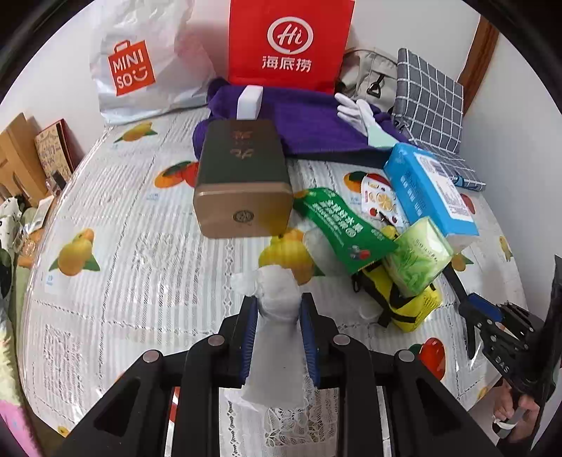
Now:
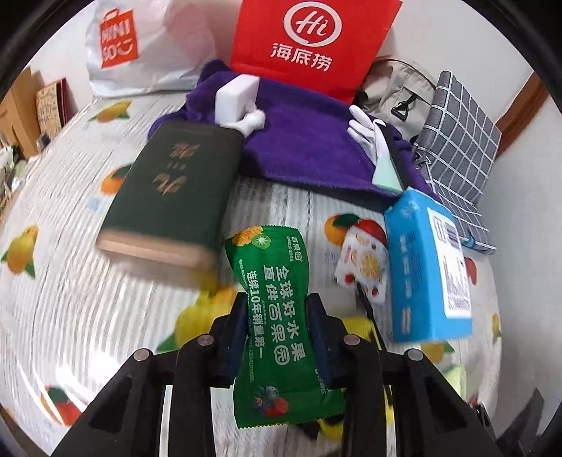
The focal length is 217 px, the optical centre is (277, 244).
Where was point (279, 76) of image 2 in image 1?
[272, 82]
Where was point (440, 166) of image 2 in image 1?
[417, 126]
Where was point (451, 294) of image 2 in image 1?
[450, 205]
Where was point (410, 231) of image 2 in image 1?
[406, 170]
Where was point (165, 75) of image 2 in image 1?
[179, 95]
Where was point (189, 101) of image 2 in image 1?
[213, 110]
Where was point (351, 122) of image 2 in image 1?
[339, 107]
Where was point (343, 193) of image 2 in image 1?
[349, 156]
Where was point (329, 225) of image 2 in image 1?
[347, 180]
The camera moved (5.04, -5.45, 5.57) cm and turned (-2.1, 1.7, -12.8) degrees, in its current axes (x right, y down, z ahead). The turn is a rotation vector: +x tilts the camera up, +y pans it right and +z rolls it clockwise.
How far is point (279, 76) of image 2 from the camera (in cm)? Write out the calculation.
Match in image 1: (272, 82)
Lens distortion: too large to triangulate
Depth by eye ≈ 28.0 cm
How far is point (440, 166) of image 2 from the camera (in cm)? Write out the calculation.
Match in image 1: (417, 126)
Lens distortion: too large to triangulate
Depth by eye ≈ 29.7 cm
